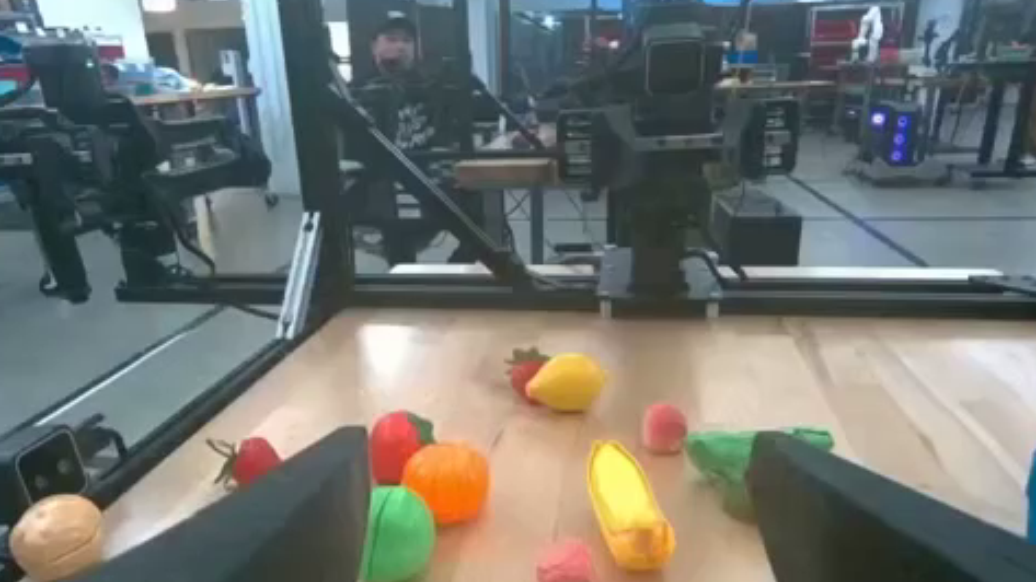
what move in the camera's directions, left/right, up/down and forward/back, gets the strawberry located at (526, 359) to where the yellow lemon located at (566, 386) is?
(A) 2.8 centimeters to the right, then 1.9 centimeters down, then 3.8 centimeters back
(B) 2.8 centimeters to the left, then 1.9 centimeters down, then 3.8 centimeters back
A
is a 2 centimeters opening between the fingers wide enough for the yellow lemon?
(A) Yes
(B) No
B
